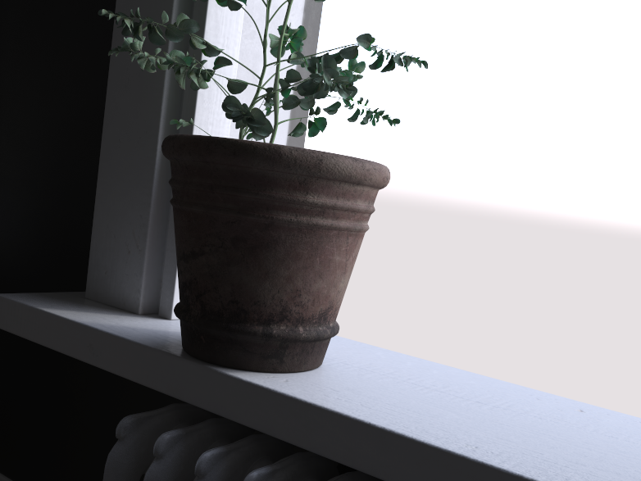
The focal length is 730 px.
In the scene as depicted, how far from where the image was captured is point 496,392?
46.8 inches

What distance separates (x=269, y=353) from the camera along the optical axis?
43.5 inches

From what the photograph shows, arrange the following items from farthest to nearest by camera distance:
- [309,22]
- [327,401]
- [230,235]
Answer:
[309,22] → [230,235] → [327,401]

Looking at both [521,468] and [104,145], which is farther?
[104,145]

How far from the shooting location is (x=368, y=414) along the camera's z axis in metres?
0.96

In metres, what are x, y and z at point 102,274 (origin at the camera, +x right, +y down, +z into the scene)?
(-0.45, 0.07, 1.51)

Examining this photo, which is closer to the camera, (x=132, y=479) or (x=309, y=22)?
(x=132, y=479)

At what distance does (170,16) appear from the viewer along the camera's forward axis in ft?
4.64

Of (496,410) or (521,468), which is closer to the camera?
(521,468)

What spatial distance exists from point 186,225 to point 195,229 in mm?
25

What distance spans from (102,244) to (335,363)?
589 millimetres

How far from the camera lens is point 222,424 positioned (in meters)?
1.14

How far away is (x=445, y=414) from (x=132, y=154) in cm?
83

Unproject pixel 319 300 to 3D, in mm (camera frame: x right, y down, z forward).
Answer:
(-2, 93, 1120)

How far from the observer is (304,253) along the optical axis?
108cm

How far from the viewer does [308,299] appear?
111 cm

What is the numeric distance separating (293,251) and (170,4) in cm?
63

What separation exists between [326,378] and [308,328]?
0.27 ft

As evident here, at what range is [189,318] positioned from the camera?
112cm

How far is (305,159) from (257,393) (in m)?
0.34

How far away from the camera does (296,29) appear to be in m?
1.26

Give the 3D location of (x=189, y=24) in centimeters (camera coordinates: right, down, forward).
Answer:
(-19, -32, 110)

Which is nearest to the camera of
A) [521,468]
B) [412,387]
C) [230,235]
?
[521,468]
